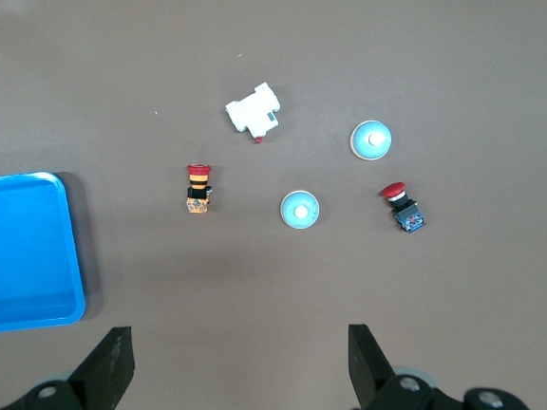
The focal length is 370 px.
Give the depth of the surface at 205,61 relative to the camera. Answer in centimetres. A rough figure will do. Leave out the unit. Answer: 59
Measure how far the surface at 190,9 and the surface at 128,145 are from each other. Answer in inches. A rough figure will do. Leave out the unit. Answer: 10
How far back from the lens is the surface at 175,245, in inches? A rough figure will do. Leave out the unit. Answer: 25
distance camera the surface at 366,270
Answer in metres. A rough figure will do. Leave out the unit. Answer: 0.64
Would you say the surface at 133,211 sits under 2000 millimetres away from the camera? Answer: Yes
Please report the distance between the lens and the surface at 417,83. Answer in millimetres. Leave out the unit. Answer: 596
